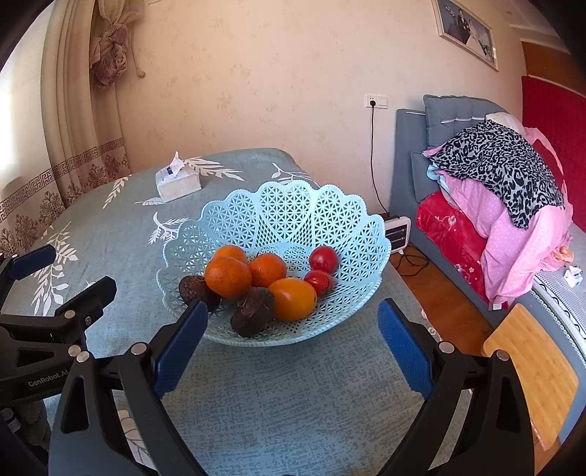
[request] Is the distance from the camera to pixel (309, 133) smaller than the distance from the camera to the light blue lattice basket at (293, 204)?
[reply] Nope
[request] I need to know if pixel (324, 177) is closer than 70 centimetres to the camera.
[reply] Nope
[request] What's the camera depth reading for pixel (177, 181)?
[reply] Roughly 41 centimetres
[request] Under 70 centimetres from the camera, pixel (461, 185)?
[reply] Nope
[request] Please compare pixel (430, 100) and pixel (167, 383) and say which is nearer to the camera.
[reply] Pixel (167, 383)
